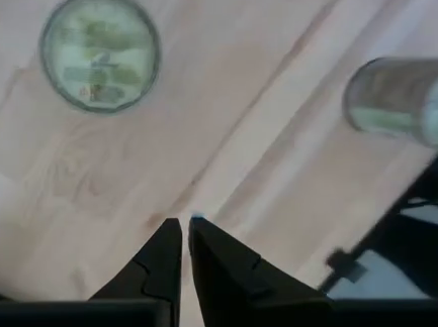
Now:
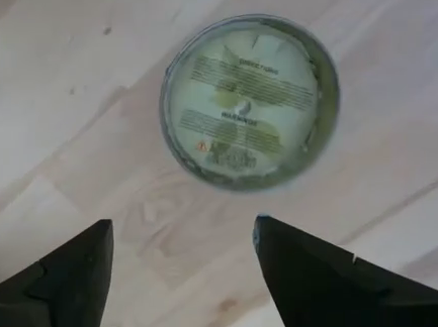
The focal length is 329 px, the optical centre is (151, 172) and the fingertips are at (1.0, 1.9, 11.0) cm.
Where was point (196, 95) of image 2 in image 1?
[69, 55]
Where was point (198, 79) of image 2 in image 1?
[67, 44]
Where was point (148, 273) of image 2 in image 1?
[84, 215]
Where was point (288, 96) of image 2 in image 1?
[132, 41]
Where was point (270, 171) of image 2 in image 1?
[137, 96]
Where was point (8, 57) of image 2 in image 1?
out of view
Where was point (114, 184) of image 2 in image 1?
[36, 149]
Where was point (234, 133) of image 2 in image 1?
[104, 76]
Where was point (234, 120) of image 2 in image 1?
[101, 67]
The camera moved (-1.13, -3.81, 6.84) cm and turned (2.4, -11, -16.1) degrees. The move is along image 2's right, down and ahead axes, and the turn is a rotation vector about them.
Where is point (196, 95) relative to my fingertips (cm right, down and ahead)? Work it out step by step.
Match in image 1: (69, 55)
Lens distortion: small
With the camera's turn undone = (69, 55) rotated by (-2.4, 11, 16.1) degrees = (166, 63)
Shift in y = 63 - 95 = -32 px
Pixels from centre = 63 - 172 = -109 px
Depth = (focal length * move down - pixels from centre * move ahead) / shift = (329 * (-3.81) - (-109) * 6.84) / (-32) = (-1253.49 - (-745.56)) / (-32) = -507.93 / (-32) = 15.9 cm
Right of the camera = (x - centre x) * depth / focal length = (196 - 151) * 15.9 / 329 = 2.2 cm
Down from the camera = (y - centre y) * depth / focal length = (95 - 172) * 15.9 / 329 = -3.7 cm
From the fingertips = (right, down, depth) - fingertips = (2.2, -3.7, 15.9) - (1.0, 1.9, 11.0) = (1.2, -5.6, 4.9) cm
Would the fingertips close on that exact spot? no
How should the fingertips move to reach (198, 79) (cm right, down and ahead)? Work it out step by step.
Match in image 1: (67, 44)
Lens distortion: small
With the camera's turn undone = (67, 44) rotated by (-2.4, 11, 16.1) degrees = (167, 53)
Shift in x = 167 - 198 = -31 px
Pixels from centre = 167 - 151 = 16 px
Depth = (focal length * move right - pixels from centre * move ahead) / shift = (329 * (-1.13) - 16 * 6.84) / (-31) = (-371.77 - 109.44) / (-31) = -481.21 / (-31) = 15.5 cm
Right of the camera = (x - centre x) * depth / focal length = (198 - 151) * 15.5 / 329 = 2.2 cm
Down from the camera = (y - centre y) * depth / focal length = (79 - 172) * 15.5 / 329 = -4.4 cm
From the fingertips = (right, down, depth) - fingertips = (2.2, -4.4, 15.5) - (1.0, 1.9, 11.0) = (1.2, -6.3, 4.5) cm
Would the fingertips close on that exact spot? no
